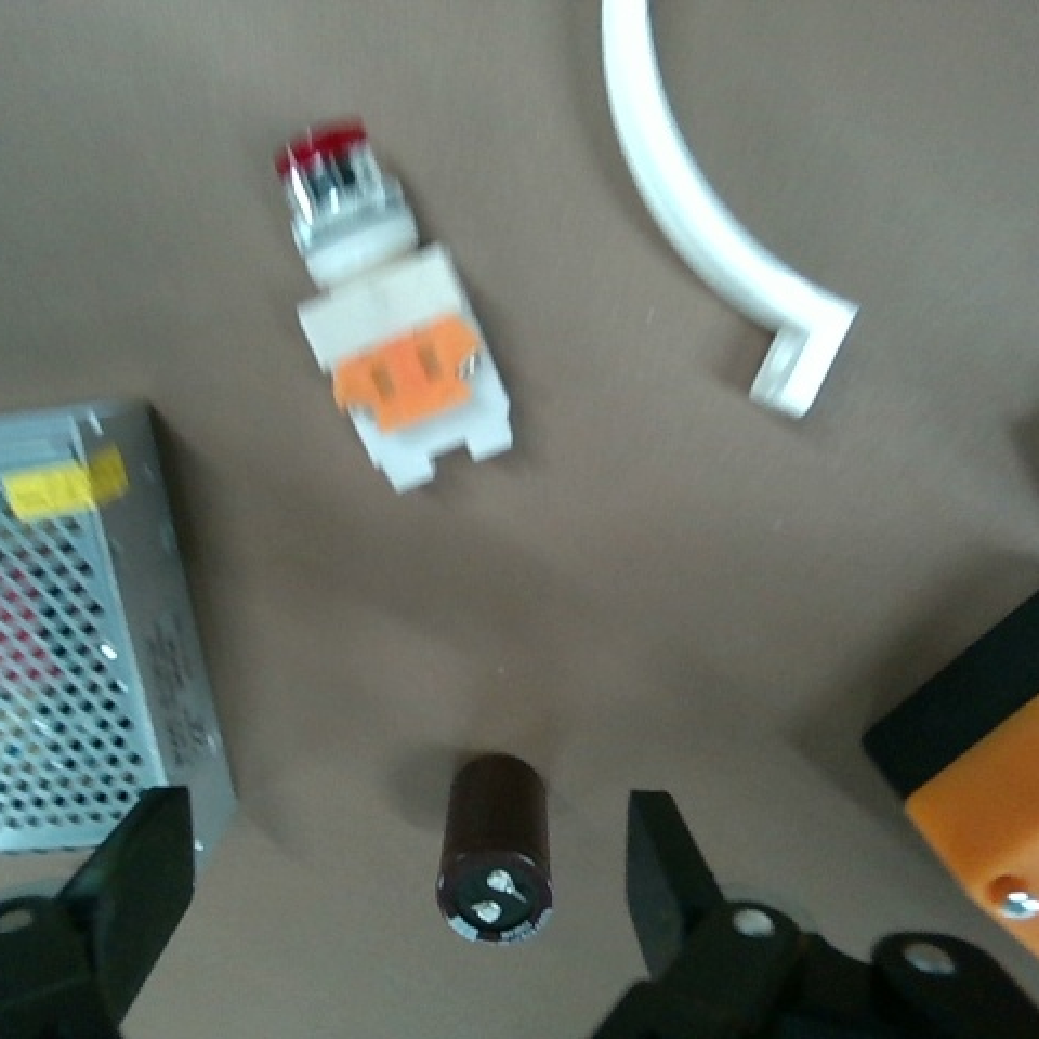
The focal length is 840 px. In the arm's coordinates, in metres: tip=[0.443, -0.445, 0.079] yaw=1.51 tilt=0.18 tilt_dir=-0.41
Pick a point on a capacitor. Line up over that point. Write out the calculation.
Capacitor: pixel (494, 860)
Going straight down, the gripper lands at: (442, 673)
Error right in the image ≈ 0.016 m
Error up in the image ≈ -0.028 m
Image right, in the arm's axes = (cos(yaw), sin(yaw)) = (cos(1.51), sin(1.51)) = (0.061, 0.998)
Image up, in the arm's axes = (-sin(yaw), cos(yaw)) = (-0.998, 0.061)
Move = error right × image right + error up × image up = 0.016 × (0.061, 0.998) + (-0.028) × (-0.998, 0.061) = (0.029, 0.014) m
Goal = tip + move = (0.443, -0.445) + (0.029, 0.014) = (0.472, -0.431) m
Length of the move = √(0.029² + 0.014²) = 0.032 m
Lined up to begin with (within 0.02 m)? 0.032 ≥ 0.02, so no
